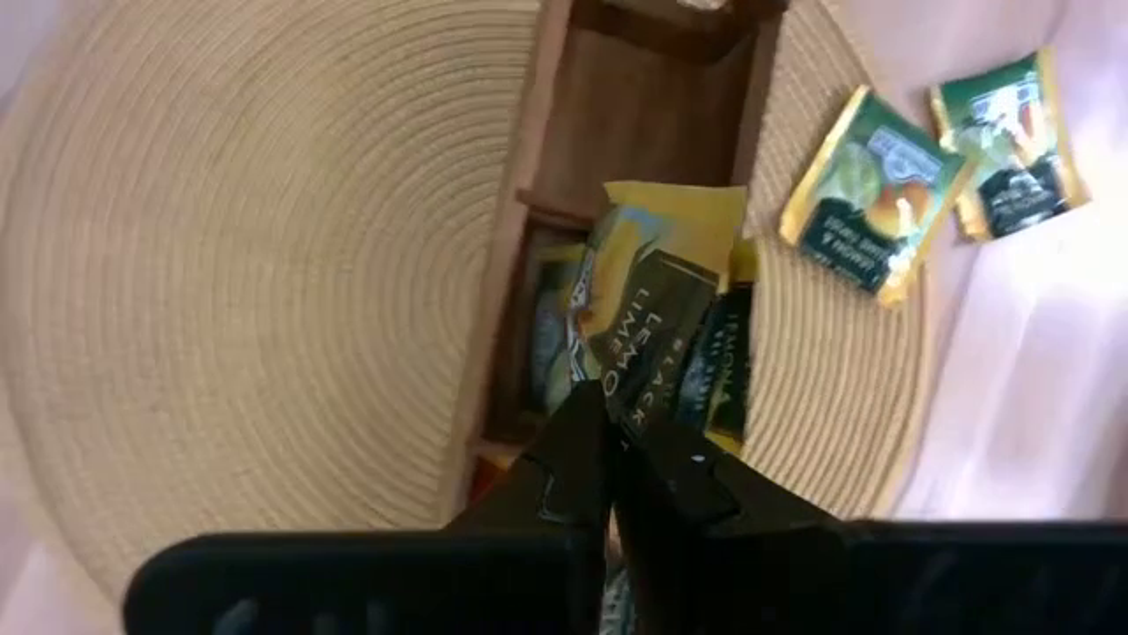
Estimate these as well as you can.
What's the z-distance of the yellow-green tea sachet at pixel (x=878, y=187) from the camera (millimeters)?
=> 245mm
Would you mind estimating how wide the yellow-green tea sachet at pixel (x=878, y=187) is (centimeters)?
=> 6.3cm
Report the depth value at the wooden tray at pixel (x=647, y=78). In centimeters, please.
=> 22.1cm
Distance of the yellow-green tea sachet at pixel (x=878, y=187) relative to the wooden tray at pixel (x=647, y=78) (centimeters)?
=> 11.2cm
